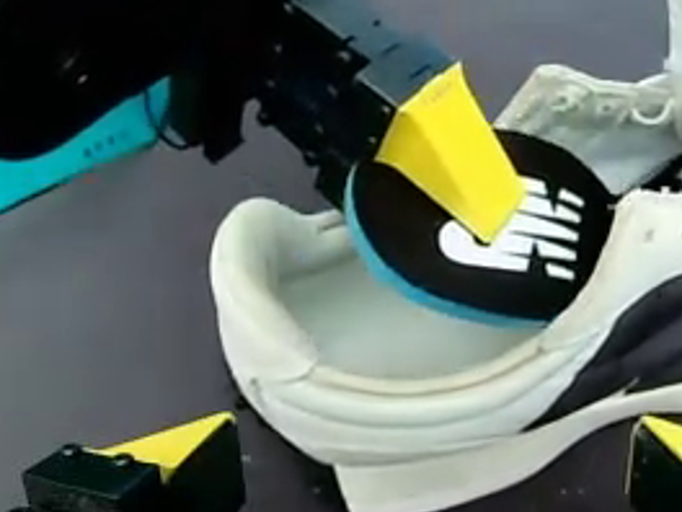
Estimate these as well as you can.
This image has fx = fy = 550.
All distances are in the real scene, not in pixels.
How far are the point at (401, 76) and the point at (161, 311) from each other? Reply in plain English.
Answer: The vector from the point at (401, 76) to the point at (161, 311) has a length of 23.4 cm.
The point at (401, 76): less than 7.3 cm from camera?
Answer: No
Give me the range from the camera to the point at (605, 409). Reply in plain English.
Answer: The scene depth at the point at (605, 409) is 16.5 cm.
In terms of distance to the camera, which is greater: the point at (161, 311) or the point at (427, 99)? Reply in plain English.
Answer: Of the point at (161, 311) and the point at (427, 99), the more distant from the viewpoint is the point at (161, 311).
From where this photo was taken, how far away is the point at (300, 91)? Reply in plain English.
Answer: From the viewpoint of this photo, the point at (300, 91) is 14.3 cm away.
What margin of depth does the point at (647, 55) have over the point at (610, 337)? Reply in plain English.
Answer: From the camera, the point at (647, 55) is more distant than the point at (610, 337) by 19.3 cm.
